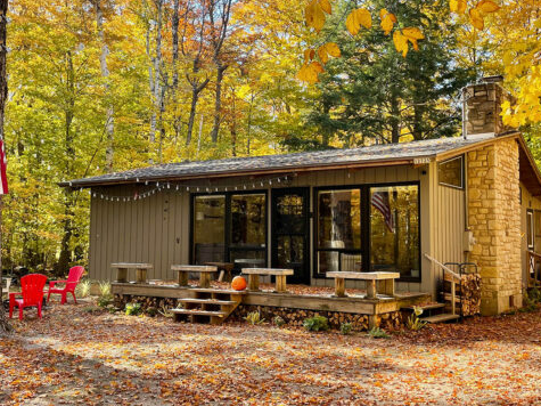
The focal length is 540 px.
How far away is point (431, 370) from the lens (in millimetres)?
5600

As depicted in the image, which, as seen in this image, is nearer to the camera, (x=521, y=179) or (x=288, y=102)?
(x=521, y=179)

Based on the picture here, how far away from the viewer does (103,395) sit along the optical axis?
14.5 ft

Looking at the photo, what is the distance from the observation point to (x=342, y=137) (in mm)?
19776

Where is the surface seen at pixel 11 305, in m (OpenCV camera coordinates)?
(-4.14, 1.63, 8.51)

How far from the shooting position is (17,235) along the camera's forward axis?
16.0 metres

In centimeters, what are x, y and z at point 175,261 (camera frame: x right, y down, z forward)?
(-205, 127, 1165)

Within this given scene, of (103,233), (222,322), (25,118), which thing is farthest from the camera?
(25,118)

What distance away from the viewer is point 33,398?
4.26 metres

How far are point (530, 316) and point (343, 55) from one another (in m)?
12.0

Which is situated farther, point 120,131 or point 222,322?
point 120,131

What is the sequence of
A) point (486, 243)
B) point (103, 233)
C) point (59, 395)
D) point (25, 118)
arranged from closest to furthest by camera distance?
point (59, 395) → point (486, 243) → point (103, 233) → point (25, 118)

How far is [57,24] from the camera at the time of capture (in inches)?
632

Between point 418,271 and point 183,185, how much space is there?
523 cm

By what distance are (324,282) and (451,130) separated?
10846mm

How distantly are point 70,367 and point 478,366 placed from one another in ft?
13.9

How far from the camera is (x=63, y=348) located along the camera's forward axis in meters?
6.29

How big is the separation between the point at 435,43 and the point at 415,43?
1729cm

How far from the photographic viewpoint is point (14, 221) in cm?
1485

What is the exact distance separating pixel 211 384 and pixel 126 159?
45.6 ft

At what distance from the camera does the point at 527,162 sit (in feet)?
42.4

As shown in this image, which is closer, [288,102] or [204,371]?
[204,371]

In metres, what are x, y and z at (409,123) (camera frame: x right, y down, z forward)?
(4.83, -2.76, 19.06)
